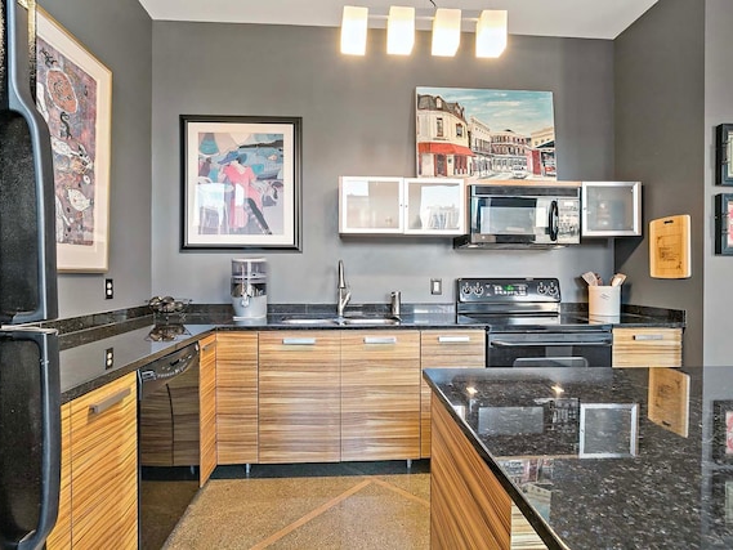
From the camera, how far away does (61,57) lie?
71.8 inches

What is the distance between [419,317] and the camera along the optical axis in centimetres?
291

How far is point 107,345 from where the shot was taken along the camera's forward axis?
1729 millimetres

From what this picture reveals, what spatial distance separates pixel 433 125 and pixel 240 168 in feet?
4.58

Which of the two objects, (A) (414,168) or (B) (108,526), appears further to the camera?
(A) (414,168)

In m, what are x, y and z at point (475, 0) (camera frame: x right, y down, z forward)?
(0.71, -1.78, 2.78)

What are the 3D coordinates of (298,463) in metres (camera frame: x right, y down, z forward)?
(-0.42, 1.14, 2.57)

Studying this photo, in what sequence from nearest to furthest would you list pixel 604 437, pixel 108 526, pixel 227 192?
pixel 604 437, pixel 108 526, pixel 227 192

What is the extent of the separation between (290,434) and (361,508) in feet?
1.93

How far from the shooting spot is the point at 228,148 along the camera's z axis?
294 cm

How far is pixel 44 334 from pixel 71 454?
733mm

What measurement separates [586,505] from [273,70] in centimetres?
313

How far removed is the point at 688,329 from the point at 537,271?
3.15 feet

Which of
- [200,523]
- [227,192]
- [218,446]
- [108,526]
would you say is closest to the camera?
[108,526]

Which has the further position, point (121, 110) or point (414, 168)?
point (414, 168)

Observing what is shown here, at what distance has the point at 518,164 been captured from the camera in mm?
3112

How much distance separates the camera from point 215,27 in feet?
9.63

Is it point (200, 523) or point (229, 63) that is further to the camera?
point (229, 63)

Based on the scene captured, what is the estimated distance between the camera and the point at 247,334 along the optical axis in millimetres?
2451

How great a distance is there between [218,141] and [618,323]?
2860mm

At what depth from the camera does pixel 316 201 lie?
3.02m

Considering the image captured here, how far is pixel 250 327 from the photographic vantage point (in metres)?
2.43

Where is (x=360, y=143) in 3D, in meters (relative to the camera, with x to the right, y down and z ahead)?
(-0.05, -0.95, 3.05)
